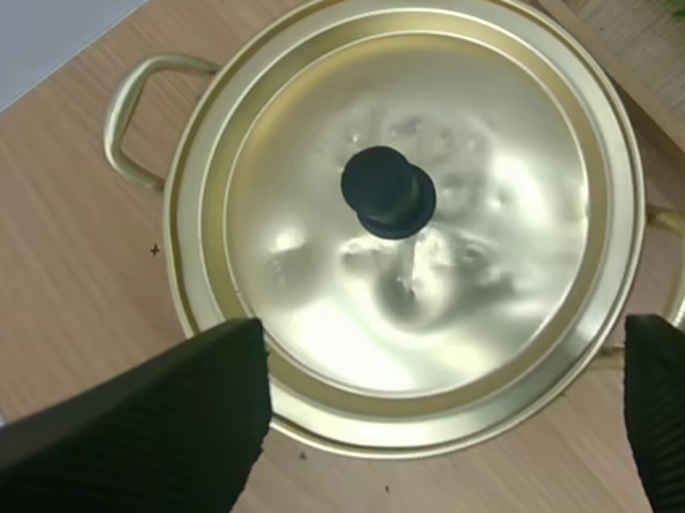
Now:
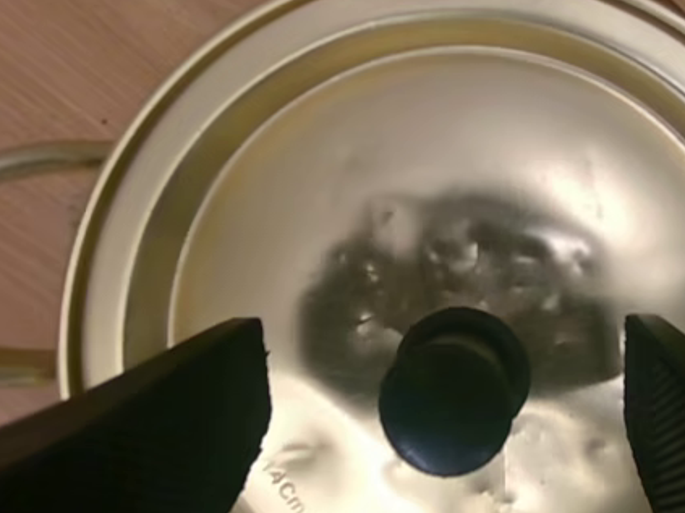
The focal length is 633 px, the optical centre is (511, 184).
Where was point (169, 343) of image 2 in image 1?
[230, 179]
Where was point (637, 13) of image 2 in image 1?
[524, 15]
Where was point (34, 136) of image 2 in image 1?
[166, 102]
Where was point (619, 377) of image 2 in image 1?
[490, 218]
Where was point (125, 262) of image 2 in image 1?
[218, 124]
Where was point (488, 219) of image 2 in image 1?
[425, 117]
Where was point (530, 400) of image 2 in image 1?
[433, 220]
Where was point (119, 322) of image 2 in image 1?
[206, 158]
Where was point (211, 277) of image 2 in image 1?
[263, 141]
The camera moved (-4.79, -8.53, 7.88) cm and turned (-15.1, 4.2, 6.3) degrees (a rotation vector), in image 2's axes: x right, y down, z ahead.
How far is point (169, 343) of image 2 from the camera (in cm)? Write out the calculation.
In image 1: (230, 179)
Lens distortion: small
With the camera's turn undone = (230, 179) rotated by (15.1, -4.2, -6.3) degrees = (154, 41)
Shift in y = 41 − 343 = -302 px
Pixels from centre = 41 − 184 = -143 px
Depth = (focal length × move down − pixels from centre × move ahead) / shift = (633 × (-8.53) − (-143) × 7.88) / (-302) = (-5399.49 − (-1126.84)) / (-302) = -4272.65 / (-302) = 14.1 cm
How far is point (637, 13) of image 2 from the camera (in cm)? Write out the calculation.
In image 1: (524, 15)
Lens distortion: small
With the camera's turn undone = (524, 15) rotated by (15.1, -4.2, -6.3) degrees = (445, -180)
Shift in y = -180 − 13 = -193 px
Pixels from centre = -180 − 184 = -364 px
Depth = (focal length × move down − pixels from centre × move ahead) / shift = (633 × (-8.53) − (-364) × 7.88) / (-193) = (-5399.49 − (-2868.32)) / (-193) = -2531.17 / (-193) = 13.1 cm
